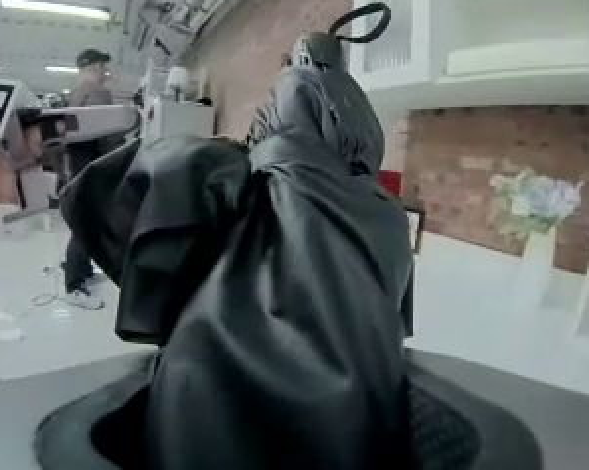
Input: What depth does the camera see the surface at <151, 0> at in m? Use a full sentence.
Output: The surface at <151, 0> is at a depth of 2.845 m.
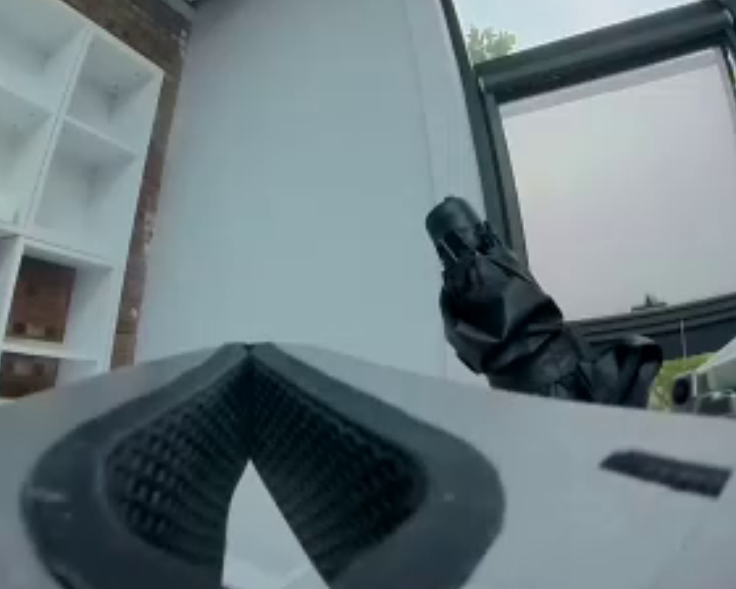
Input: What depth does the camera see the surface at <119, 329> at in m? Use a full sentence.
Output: The surface at <119, 329> is at a depth of 1.255 m.
